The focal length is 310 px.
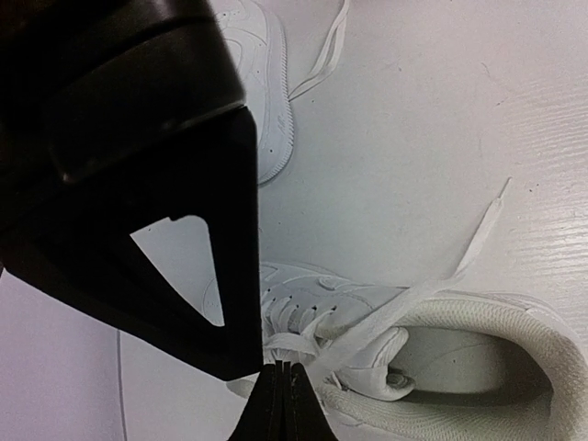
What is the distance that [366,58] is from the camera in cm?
25.8

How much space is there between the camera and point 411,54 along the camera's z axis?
9.07 inches

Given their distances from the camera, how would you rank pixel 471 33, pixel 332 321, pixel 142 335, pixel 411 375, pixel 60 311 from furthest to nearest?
pixel 60 311 → pixel 471 33 → pixel 411 375 → pixel 332 321 → pixel 142 335

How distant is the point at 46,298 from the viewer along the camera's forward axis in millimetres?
418

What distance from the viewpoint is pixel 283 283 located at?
18.3cm

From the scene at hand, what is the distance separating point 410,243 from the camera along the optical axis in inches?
8.27

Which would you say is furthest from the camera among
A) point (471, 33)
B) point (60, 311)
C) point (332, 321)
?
point (60, 311)

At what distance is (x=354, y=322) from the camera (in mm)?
117

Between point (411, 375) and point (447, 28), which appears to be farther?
point (447, 28)

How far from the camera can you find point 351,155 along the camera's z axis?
0.828ft

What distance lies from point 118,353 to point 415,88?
60.3 cm

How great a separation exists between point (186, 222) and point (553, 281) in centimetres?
37.8

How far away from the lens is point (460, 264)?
7.29 inches

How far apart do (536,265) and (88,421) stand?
71.0 cm

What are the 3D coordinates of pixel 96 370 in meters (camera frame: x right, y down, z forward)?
(-0.361, 0.297, 0.470)

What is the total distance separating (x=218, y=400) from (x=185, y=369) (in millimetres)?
67

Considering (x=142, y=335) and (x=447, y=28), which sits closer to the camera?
(x=142, y=335)

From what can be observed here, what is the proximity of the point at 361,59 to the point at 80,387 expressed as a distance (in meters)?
0.675

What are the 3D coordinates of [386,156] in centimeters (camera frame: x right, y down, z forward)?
(7.8, -4.5, 23.3)

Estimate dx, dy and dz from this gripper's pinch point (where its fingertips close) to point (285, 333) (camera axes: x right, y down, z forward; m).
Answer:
(-0.001, 0.005, 0.048)

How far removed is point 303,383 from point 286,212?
0.214 metres

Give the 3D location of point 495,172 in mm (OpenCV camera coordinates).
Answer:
(142, -29, 179)

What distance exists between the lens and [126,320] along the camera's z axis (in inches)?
2.74

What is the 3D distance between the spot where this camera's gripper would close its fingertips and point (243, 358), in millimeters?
16

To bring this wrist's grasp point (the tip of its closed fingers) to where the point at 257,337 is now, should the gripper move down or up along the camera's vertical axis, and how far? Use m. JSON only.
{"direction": "up", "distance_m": 0.017}

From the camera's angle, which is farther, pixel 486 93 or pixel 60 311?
pixel 60 311

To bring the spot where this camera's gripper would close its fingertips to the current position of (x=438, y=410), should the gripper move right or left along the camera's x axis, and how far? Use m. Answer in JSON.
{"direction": "right", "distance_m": 0.069}
